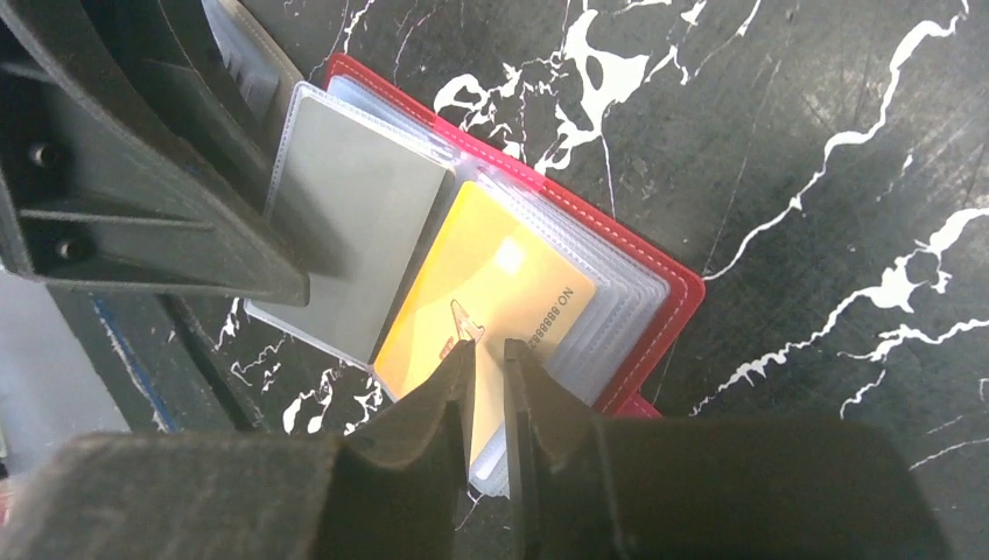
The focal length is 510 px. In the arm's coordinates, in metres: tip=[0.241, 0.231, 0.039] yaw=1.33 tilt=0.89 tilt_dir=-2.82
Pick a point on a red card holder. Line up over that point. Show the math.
Red card holder: at (619, 401)
Spot straight below the gripper: (532, 330)
Gap right in the picture ~ 0.031 m
Gap up in the picture ~ -0.018 m
Picture right, in the arm's axes = (cos(yaw), sin(yaw)) = (cos(1.33), sin(1.33)) = (0.238, 0.971)
Picture up, in the arm's axes = (-sin(yaw), cos(yaw)) = (-0.971, 0.238)
Move = gap right * picture right + gap up * picture up = 0.031 * (0.238, 0.971) + (-0.018) * (-0.971, 0.238) = (0.025, 0.026) m
New position = tip + move = (0.241, 0.231) + (0.025, 0.026) = (0.266, 0.257) m
Distance to move = sqrt(0.025**2 + 0.026**2) = 0.036 m
Lined up already (within 0.02 m)? 0.036 >= 0.02, so no
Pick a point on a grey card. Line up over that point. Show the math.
Grey card: at (355, 186)
Spot straight below the gripper: (532, 330)
Gap right in the picture ~ -0.050 m
Gap up in the picture ~ 0.048 m
Picture right, in the arm's axes = (cos(yaw), sin(yaw)) = (cos(1.33), sin(1.33)) = (0.238, 0.971)
Picture up, in the arm's axes = (-sin(yaw), cos(yaw)) = (-0.971, 0.238)
Move = gap right * picture right + gap up * picture up = -0.050 * (0.238, 0.971) + 0.048 * (-0.971, 0.238) = (-0.059, -0.037) m
New position = tip + move = (0.241, 0.231) + (-0.059, -0.037) = (0.182, 0.194) m
Distance to move = sqrt((-0.059)**2 + (-0.037)**2) = 0.070 m
Lined up already (within 0.02 m)? 0.070 >= 0.02, so no
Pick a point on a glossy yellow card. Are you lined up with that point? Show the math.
Glossy yellow card: at (499, 291)
Spot straight below the gripper: (532, 330)
Gap right in the picture ~ -0.001 m
Gap up in the picture ~ 0.016 m
Picture right, in the arm's axes = (cos(yaw), sin(yaw)) = (cos(1.33), sin(1.33)) = (0.238, 0.971)
Picture up, in the arm's axes = (-sin(yaw), cos(yaw)) = (-0.971, 0.238)
Move = gap right * picture right + gap up * picture up = -0.001 * (0.238, 0.971) + 0.016 * (-0.971, 0.238) = (-0.016, 0.003) m
New position = tip + move = (0.241, 0.231) + (-0.016, 0.003) = (0.225, 0.234) m
Distance to move = sqrt((-0.016)**2 + 0.003**2) = 0.016 m
Lined up (within 0.02 m)? 0.016 < 0.02, so yes
